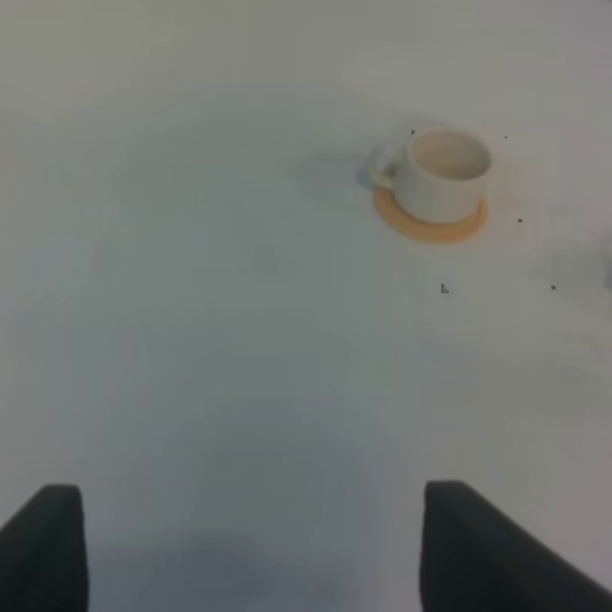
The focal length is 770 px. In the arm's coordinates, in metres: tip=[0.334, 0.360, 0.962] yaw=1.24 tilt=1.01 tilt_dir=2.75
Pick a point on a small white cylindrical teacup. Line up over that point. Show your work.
Small white cylindrical teacup: pixel (437, 177)
Where the gripper would land: below the image
Error right in the image ~ 0.136 m
Error up in the image ~ 0.281 m
Image right, in the arm's axes = (cos(yaw), sin(yaw)) = (cos(1.24), sin(1.24)) = (0.325, 0.946)
Image up, in the arm's axes = (-sin(yaw), cos(yaw)) = (-0.946, 0.325)
Move = error right * image right + error up * image up = 0.136 * (0.325, 0.946) + 0.281 * (-0.946, 0.325) = (-0.222, 0.220) m
Goal = tip + move = (0.334, 0.360) + (-0.222, 0.220) = (0.112, 0.580) m
Length of the move = sqrt((-0.222)**2 + 0.220**2) = 0.313 m
Lined up before moving (within 0.02 m)? 0.313 >= 0.02, so no
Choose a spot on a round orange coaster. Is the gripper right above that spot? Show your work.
Round orange coaster: pixel (398, 217)
Where the gripper would land: below the image
Error right in the image ~ 0.123 m
Error up in the image ~ 0.284 m
Image right, in the arm's axes = (cos(yaw), sin(yaw)) = (cos(1.24), sin(1.24)) = (0.325, 0.946)
Image up, in the arm's axes = (-sin(yaw), cos(yaw)) = (-0.946, 0.325)
Move = error right * image right + error up * image up = 0.123 * (0.325, 0.946) + 0.284 * (-0.946, 0.325) = (-0.229, 0.209) m
Goal = tip + move = (0.334, 0.360) + (-0.229, 0.209) = (0.105, 0.569) m
Length of the move = sqrt((-0.229)**2 + 0.209**2) = 0.310 m
Lined up (within 0.02 m)? 0.310 >= 0.02, so no
